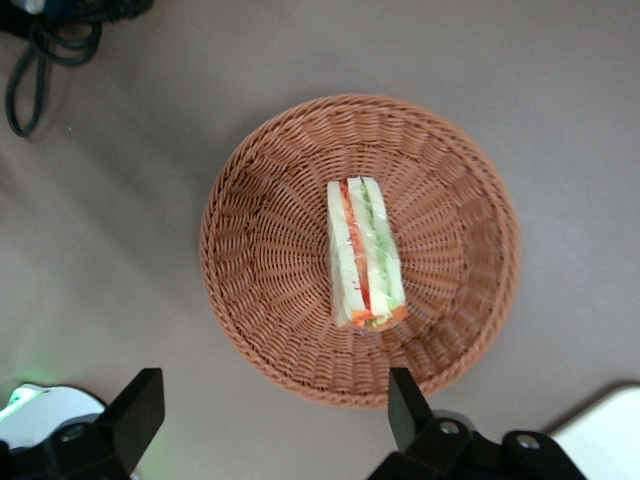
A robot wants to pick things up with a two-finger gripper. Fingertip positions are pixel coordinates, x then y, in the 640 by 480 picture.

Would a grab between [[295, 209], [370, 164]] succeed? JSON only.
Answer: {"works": false, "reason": "slips"}

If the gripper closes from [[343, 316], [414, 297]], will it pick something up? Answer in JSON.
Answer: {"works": true}

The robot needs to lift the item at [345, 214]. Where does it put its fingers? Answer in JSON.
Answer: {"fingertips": [[339, 320], [415, 277]]}

